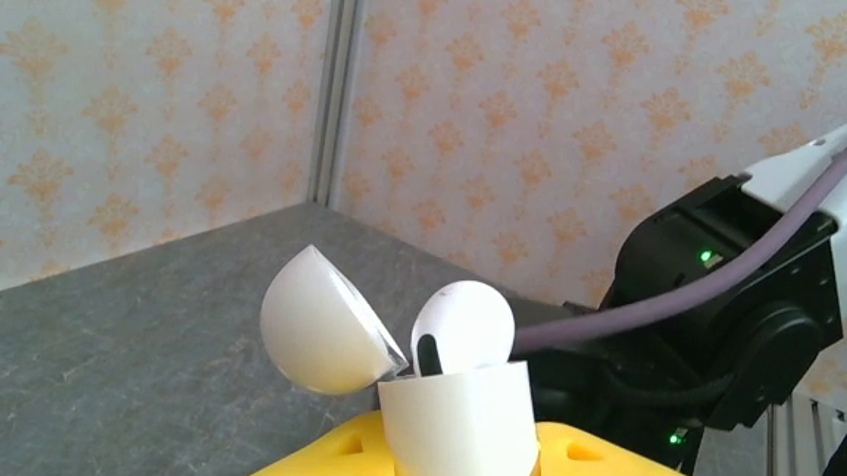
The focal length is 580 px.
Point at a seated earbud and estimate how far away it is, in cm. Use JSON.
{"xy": [463, 322], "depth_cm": 9.4}
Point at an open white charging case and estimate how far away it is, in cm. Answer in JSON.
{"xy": [456, 445], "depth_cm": 7.4}
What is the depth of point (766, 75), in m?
0.645
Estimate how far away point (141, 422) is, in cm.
44.8
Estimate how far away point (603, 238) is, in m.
0.776
